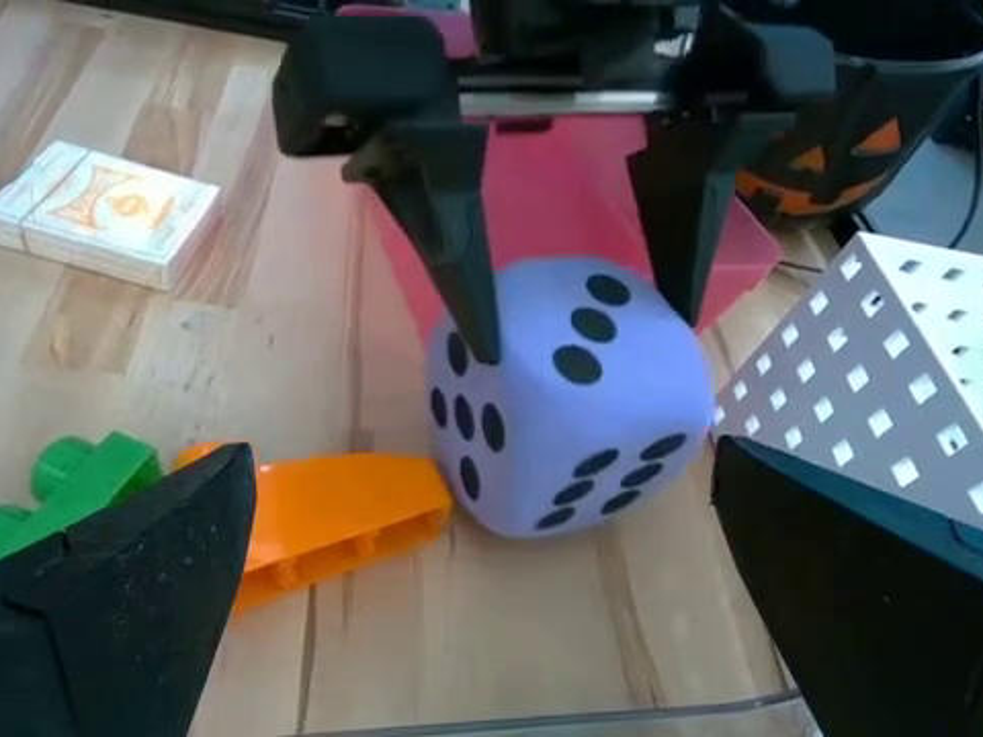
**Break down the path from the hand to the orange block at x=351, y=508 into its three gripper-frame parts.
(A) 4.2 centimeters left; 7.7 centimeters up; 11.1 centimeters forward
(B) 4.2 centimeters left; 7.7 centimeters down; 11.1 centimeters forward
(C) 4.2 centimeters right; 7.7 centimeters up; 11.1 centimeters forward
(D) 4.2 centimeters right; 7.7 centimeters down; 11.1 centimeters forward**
(B) 4.2 centimeters left; 7.7 centimeters down; 11.1 centimeters forward

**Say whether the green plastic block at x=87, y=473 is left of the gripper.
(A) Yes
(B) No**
(A) Yes

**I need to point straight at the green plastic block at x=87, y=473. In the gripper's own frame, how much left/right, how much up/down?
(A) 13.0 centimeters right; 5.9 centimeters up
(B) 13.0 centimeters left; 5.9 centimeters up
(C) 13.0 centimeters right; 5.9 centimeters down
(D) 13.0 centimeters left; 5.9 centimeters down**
(D) 13.0 centimeters left; 5.9 centimeters down

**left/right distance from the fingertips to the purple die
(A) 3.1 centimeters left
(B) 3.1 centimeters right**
(B) 3.1 centimeters right

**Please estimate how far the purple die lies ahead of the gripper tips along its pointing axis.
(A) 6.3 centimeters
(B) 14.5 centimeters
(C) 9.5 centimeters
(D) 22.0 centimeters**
(C) 9.5 centimeters

